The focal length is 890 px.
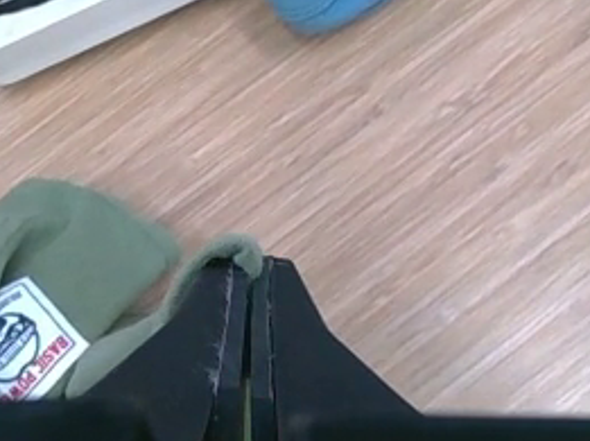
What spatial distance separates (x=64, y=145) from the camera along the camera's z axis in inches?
15.37

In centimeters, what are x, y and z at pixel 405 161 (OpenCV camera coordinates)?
(4.6, -2.5, 36.8)

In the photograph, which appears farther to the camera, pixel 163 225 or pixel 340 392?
pixel 163 225

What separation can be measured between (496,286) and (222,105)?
5.46 inches

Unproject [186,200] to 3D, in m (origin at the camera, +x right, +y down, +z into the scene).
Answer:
(-0.046, -0.009, 0.376)

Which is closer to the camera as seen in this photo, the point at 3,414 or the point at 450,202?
the point at 3,414

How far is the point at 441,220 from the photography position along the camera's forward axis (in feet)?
1.176

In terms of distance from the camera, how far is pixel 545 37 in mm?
375

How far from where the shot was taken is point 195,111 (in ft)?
1.268

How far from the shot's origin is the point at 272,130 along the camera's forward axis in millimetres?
380

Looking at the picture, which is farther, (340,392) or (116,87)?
(116,87)

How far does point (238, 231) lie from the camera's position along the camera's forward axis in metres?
0.368

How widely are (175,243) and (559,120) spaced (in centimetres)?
16.5

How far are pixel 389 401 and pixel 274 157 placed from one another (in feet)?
0.955

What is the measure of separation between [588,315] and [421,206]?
76 millimetres

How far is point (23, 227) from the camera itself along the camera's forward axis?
34.9 cm

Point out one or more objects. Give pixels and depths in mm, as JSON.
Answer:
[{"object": "label", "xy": [28, 338], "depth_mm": 340}]

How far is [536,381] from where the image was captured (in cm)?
33.7
